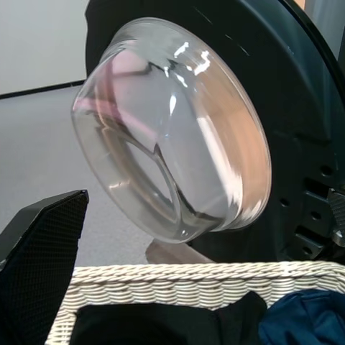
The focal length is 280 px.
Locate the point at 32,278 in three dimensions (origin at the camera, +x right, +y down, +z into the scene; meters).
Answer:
(-0.035, 0.027, 0.072)

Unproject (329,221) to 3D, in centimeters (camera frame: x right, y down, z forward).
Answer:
(14.3, 4.4, 25.1)

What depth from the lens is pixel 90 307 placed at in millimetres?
284

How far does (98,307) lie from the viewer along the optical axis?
284mm

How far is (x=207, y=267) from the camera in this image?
0.954 feet

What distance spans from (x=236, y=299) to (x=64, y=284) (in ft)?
0.801

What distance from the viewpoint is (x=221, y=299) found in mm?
287

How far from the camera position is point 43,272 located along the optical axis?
7.6 centimetres

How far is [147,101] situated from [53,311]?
247mm

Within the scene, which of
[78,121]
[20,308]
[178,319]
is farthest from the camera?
[78,121]

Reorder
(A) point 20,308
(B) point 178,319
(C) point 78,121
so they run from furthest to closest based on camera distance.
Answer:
(C) point 78,121 > (B) point 178,319 > (A) point 20,308

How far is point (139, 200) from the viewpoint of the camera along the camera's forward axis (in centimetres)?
40.0

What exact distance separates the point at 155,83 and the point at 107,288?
0.210m

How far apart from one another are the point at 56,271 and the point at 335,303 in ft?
0.887

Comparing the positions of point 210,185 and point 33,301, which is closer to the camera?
point 33,301

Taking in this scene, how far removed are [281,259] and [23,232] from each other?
1.029 feet

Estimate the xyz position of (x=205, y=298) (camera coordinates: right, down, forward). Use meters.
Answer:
(0.033, 0.129, 0.286)

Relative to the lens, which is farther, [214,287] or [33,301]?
[214,287]

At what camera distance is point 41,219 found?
0.255ft

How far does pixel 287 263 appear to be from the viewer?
0.970 ft

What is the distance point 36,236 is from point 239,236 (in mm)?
318

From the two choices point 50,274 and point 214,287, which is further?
point 214,287

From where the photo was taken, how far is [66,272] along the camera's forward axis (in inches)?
3.46
